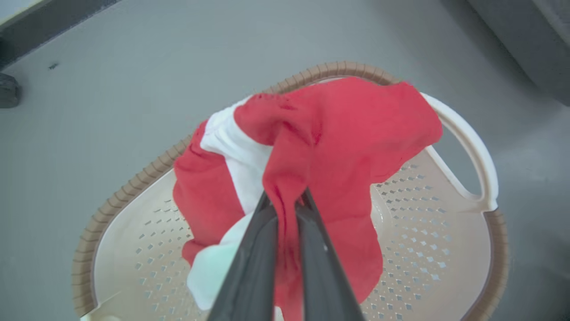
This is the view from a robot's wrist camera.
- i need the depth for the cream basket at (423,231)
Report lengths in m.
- About 0.23 m.
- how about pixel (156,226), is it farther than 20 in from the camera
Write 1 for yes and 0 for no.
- 0
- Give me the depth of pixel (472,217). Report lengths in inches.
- About 7 in.
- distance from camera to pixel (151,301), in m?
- About 0.19 m.
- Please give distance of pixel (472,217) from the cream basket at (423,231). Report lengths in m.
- About 0.05 m.
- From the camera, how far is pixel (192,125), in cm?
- About 33 cm.
